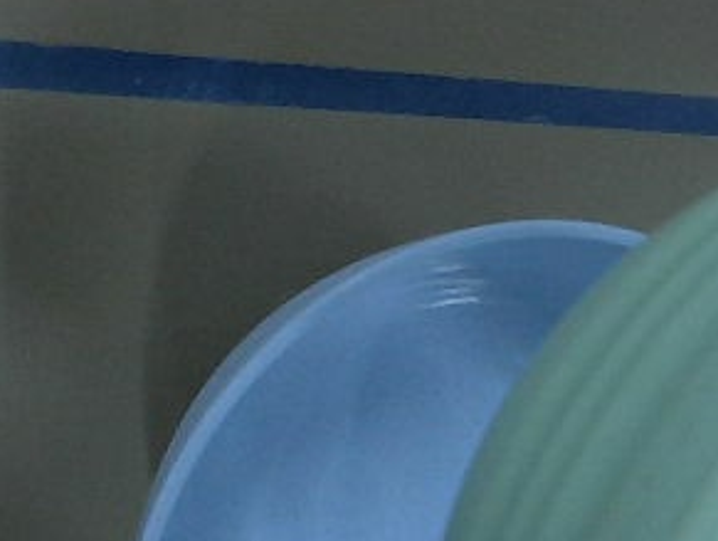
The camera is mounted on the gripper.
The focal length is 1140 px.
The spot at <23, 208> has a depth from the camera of 245 mm.
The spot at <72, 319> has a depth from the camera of 251 mm.
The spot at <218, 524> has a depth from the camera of 246 mm.
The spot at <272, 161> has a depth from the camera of 260 mm.
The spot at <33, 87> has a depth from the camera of 242 mm.
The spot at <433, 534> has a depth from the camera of 274 mm.
